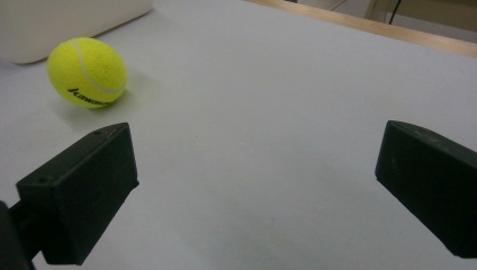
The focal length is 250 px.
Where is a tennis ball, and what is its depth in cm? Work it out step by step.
Position in the image: (87, 72)
Endpoints: (86, 37), (86, 107)
Span in pixels = 107 − 37 = 70 px
Physical span ≈ 6.4 cm
Distance from the camera = focal length × physical span ÷ span in pixels = 250 × 6.4 ÷ 70 = 22.9 cm
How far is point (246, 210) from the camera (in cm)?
17.7
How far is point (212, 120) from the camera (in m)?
0.242
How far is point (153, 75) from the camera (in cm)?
29.8
